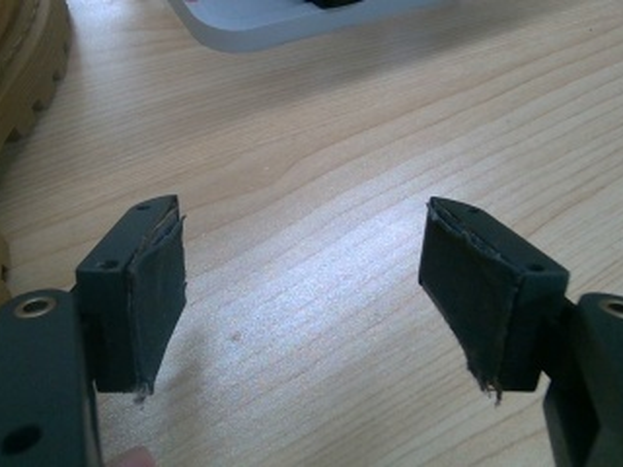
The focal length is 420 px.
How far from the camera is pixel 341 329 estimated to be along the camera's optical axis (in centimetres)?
14.1

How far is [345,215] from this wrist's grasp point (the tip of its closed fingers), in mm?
60

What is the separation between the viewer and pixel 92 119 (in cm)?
16.8

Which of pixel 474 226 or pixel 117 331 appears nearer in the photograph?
pixel 117 331

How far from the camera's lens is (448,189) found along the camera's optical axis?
180mm

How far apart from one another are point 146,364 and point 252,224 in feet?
0.271

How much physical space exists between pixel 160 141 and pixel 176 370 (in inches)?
3.64

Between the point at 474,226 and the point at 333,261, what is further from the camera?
the point at 333,261

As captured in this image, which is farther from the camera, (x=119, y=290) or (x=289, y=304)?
(x=289, y=304)

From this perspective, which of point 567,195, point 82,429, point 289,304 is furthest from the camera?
point 567,195

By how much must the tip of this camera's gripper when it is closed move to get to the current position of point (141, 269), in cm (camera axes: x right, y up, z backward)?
(-2.6, -1.1, 3.3)

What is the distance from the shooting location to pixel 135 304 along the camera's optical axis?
0.072m

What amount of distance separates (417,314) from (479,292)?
0.065 metres

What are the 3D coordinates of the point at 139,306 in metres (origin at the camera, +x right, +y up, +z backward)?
(-0.031, -0.013, -0.074)

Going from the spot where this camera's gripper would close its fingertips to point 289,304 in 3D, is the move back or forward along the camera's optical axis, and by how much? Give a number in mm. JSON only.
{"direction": "forward", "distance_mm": 35}

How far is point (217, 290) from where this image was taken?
14.0 cm

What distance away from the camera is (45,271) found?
133 mm

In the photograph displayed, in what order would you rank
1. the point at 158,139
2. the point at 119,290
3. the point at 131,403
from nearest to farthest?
the point at 119,290 → the point at 131,403 → the point at 158,139

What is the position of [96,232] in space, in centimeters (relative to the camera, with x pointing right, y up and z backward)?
(-7.6, 0.0, -14.3)

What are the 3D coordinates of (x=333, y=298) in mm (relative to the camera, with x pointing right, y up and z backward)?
(7, -22, -146)

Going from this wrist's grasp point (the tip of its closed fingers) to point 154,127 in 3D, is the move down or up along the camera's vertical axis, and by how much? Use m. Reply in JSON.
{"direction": "up", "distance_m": 0.040}

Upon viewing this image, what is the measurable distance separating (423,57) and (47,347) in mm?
219

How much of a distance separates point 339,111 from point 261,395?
127mm

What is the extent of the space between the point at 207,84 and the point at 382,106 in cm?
8.1

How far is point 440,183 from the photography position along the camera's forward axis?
7.12 inches

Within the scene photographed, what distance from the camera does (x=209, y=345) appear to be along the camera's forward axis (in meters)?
0.131

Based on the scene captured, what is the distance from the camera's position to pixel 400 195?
17.4cm
